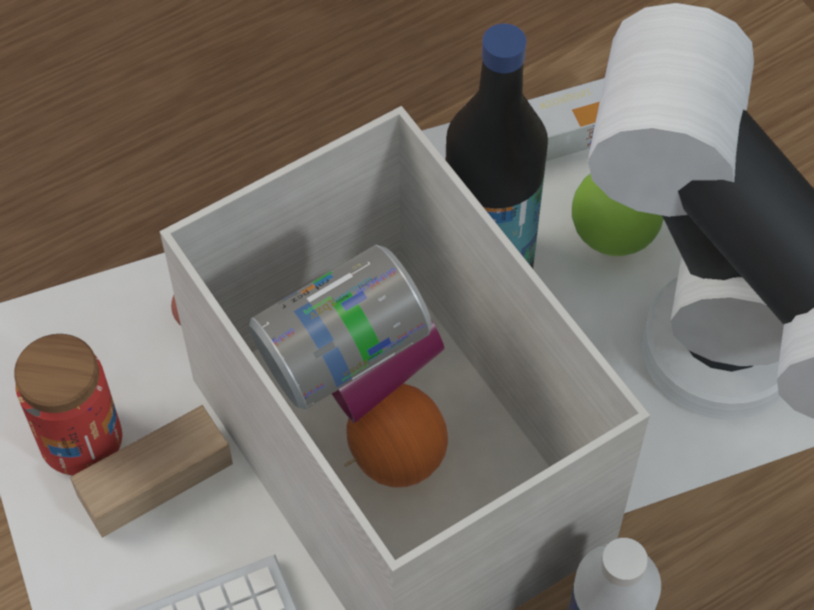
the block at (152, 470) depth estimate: 1.3 meters
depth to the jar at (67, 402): 1.3 meters
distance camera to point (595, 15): 2.4 meters
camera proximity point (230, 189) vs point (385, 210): point (385, 210)
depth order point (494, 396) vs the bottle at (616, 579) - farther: point (494, 396)
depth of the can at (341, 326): 1.2 meters
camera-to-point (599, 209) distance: 1.4 meters
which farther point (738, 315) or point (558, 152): point (558, 152)
